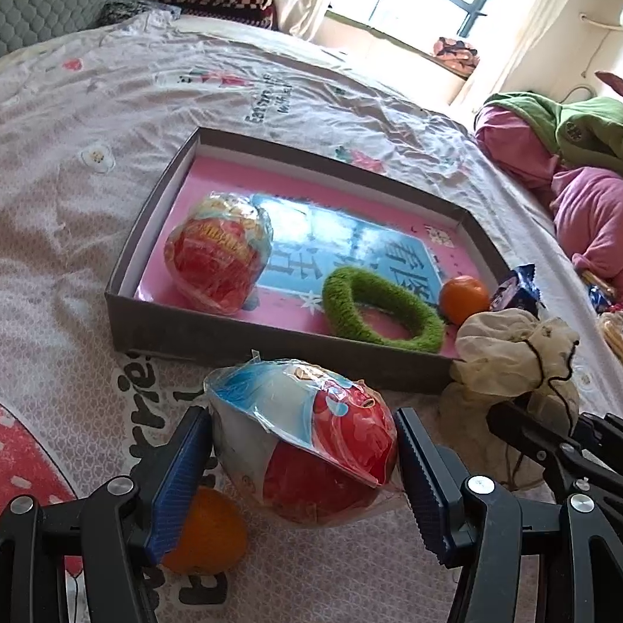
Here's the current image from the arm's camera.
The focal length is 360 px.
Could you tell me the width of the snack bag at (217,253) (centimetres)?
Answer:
4.9 centimetres
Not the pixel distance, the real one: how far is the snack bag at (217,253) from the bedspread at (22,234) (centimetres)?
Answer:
14.2 centimetres
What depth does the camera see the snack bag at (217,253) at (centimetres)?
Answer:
16.7 centimetres
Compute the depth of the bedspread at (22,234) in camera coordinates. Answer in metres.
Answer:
0.176 metres
